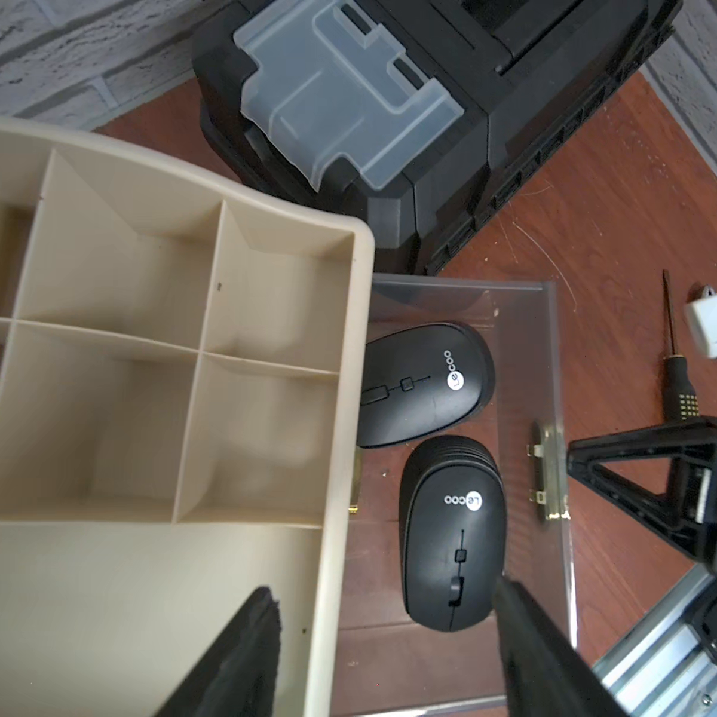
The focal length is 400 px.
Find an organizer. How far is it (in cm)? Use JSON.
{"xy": [51, 459], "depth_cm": 14.3}
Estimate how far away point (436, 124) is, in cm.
25.7
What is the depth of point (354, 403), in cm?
15.3
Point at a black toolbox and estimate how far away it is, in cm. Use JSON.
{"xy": [529, 61], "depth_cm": 27.1}
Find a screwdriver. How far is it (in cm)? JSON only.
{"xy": [681, 404], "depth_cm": 43.4}
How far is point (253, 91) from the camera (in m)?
0.248
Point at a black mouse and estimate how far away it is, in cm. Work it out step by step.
Position in the image: (454, 511)
Endpoints: (400, 533), (505, 533)
Apparent size = 505 − 400 = 105 px
Actual size ≈ 5.8 cm
Depth = focal length × actual size ÷ apparent size = 400 × 5.8 ÷ 105 = 22.1 cm
